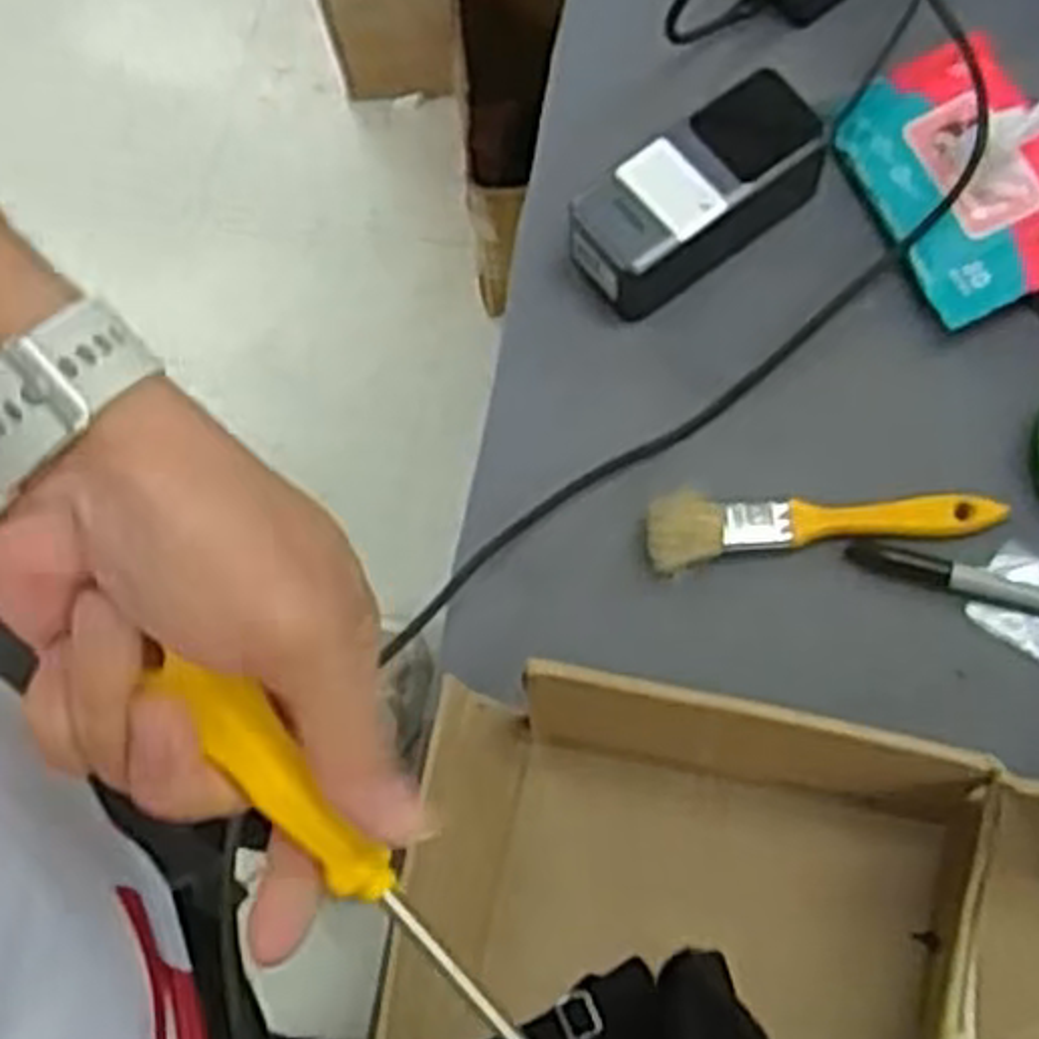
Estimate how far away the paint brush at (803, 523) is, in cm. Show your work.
Edges: (645, 549), (1006, 504)
True size across the view ≈ 17.3 cm
Size in pixels = √((1006 - 645)² + (549 - 504)²) = 364 px
Focal length ≈ 1370 px
Depth = focal length · true size / size in pixels = 1370 · 17.3 / 364 = 65.1 cm
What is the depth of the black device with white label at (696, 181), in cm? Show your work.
Edges: (581, 276), (813, 108)
True size across the view ≈ 14.1 cm
Size in pixels = √((813 - 581)² + (276 - 108)²) = 286 px
Depth = focal length · true size / size in pixels = 1370 · 14.1 / 286 = 67.5 cm
